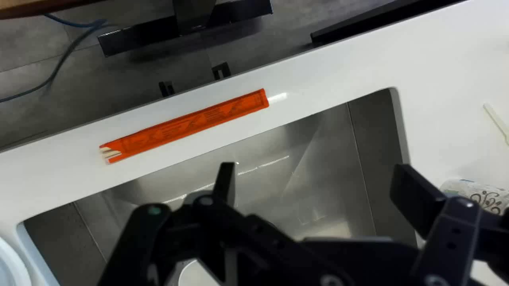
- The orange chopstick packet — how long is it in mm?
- About 222 mm
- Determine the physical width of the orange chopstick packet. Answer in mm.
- About 26 mm
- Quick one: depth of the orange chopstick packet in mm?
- About 377 mm
